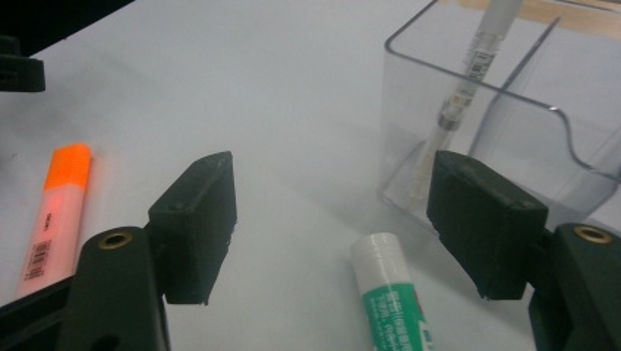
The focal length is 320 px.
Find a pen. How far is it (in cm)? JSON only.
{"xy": [488, 32], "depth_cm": 12.8}
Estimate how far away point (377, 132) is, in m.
0.229
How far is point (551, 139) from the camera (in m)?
0.095
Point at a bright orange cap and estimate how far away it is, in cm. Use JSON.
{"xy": [69, 163], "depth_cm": 22.5}
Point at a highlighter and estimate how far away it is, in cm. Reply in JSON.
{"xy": [50, 253], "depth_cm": 18.3}
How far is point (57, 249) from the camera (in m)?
0.185
